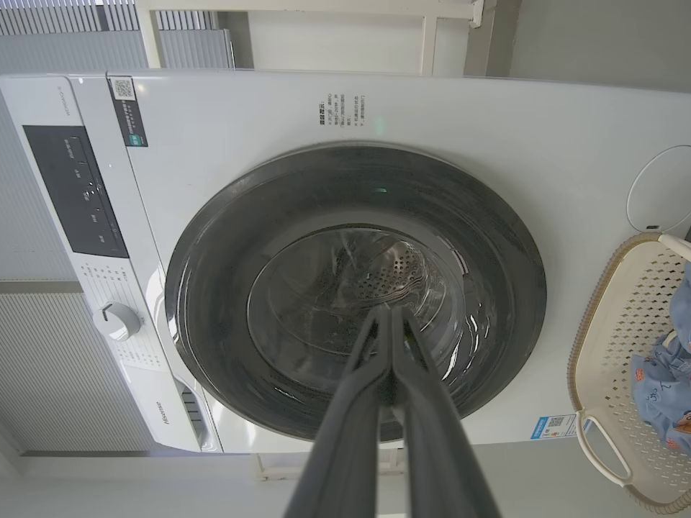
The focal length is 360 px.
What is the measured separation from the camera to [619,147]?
1.154ft

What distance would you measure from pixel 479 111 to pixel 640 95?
0.558ft

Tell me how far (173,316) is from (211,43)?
1151mm

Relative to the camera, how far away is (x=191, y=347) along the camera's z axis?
0.46 meters

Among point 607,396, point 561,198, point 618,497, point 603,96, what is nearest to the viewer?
point 603,96

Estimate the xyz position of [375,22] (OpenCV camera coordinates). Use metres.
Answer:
(0.091, -0.725, 1.072)

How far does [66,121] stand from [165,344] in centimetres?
29.3

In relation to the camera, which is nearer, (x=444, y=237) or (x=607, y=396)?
(x=444, y=237)

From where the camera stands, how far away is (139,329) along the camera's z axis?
496 mm

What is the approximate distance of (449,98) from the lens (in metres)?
0.34

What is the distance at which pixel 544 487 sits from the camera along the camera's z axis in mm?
776

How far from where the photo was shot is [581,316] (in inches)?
18.16

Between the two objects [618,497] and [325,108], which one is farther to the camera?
[618,497]

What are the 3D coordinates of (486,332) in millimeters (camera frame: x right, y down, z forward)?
(183, 96, 446)

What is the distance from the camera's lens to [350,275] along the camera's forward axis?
0.48 meters

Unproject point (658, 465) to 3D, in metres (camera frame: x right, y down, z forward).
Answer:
(0.366, 0.244, 0.370)

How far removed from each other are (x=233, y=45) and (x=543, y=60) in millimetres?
955

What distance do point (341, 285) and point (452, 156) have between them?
224 mm

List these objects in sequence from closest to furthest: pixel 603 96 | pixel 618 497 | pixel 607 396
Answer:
pixel 603 96, pixel 607 396, pixel 618 497

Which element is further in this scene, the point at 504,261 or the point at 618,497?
the point at 618,497

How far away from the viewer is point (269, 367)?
0.51 m

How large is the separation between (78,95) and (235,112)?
0.15 metres

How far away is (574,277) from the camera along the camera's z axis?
0.43 metres
